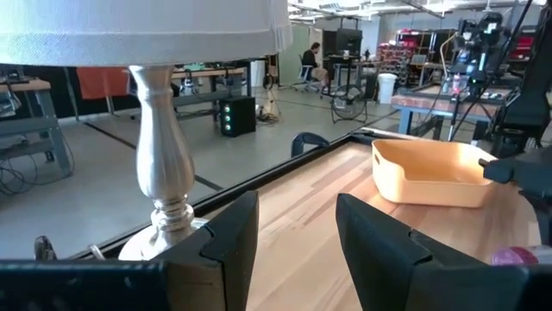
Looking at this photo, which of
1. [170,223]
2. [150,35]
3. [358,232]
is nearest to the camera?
[358,232]

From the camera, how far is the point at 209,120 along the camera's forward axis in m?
4.455

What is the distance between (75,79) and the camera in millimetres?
3946

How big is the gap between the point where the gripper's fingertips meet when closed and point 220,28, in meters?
0.120

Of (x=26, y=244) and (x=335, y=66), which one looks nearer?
(x=26, y=244)

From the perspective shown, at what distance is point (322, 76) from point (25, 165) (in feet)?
14.081

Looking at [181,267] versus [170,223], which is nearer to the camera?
[181,267]

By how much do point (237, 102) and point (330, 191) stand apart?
3233 millimetres

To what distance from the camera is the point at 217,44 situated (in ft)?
0.546

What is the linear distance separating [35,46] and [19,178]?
310.4cm

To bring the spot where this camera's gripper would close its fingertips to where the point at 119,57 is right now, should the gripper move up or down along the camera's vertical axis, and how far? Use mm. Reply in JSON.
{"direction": "up", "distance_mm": 72}

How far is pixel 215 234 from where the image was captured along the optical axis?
7.0cm

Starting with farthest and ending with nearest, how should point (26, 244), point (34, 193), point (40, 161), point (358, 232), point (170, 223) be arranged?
point (40, 161) → point (34, 193) → point (26, 244) → point (170, 223) → point (358, 232)

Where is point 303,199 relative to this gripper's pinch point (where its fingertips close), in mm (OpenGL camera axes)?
(36, -57, -397)

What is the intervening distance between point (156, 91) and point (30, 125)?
9.251ft

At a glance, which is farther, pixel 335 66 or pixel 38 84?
pixel 335 66

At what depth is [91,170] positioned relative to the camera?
265.5cm

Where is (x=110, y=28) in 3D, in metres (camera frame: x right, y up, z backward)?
(-0.085, 0.066, -0.141)

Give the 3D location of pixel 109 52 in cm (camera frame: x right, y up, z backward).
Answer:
(-8.7, 5.5, -14.4)

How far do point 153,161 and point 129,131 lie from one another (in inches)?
161.88

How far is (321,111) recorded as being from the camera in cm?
474.3

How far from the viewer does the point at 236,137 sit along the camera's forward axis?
3.653 meters

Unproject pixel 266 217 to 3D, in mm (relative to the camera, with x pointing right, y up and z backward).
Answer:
(-17, -95, -450)

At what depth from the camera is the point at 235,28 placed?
172mm

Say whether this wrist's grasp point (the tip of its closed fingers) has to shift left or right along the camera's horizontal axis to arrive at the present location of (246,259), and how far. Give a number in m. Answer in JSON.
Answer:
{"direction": "left", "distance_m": 0.019}

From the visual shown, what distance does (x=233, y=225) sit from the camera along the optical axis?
2.97 inches

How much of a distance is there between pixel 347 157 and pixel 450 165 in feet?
0.746
